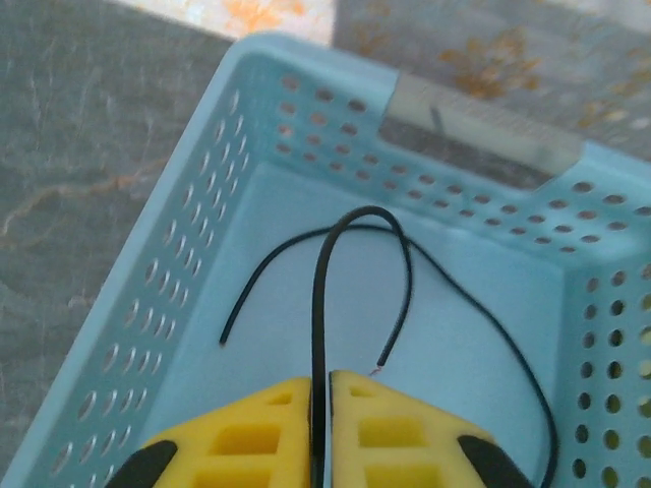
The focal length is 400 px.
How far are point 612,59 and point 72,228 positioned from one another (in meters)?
0.291

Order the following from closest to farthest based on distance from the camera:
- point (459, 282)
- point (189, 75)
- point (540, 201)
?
1. point (540, 201)
2. point (459, 282)
3. point (189, 75)

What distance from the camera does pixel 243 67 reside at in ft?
0.502

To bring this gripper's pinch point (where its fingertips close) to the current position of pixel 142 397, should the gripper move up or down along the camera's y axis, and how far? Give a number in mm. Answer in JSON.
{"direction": "down", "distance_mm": 28}

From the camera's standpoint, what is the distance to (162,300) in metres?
0.152

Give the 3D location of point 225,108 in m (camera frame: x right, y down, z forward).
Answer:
(-0.036, -0.052, 0.152)

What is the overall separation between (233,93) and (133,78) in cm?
11.8

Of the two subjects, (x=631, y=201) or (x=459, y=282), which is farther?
(x=459, y=282)

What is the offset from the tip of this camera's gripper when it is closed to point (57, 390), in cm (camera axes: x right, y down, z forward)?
(-7.3, 0.5, 1.4)

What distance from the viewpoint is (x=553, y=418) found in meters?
0.201

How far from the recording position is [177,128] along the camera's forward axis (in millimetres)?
229

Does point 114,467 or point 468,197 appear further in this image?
point 468,197

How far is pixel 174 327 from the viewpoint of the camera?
0.174 metres

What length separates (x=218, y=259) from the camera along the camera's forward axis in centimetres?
20.4

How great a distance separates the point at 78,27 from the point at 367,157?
0.196 metres

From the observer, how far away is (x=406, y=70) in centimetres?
24.4

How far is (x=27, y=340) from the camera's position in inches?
7.30

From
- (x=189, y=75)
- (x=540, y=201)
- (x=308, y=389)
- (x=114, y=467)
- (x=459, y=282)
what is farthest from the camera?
(x=189, y=75)

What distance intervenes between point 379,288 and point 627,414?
0.118m

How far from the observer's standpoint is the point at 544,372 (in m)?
0.210

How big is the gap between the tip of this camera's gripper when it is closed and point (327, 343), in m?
0.108

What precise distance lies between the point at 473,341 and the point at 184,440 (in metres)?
0.181

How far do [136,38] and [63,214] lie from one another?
0.390ft

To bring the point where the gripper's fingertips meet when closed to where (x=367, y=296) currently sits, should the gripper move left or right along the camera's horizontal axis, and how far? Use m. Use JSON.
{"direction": "right", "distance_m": 0.024}

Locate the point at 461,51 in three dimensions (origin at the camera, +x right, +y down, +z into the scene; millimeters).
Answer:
(79, -109, 223)

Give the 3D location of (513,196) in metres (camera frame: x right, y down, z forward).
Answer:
(0.091, -0.023, 0.189)

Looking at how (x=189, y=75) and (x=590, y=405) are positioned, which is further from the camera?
(x=189, y=75)
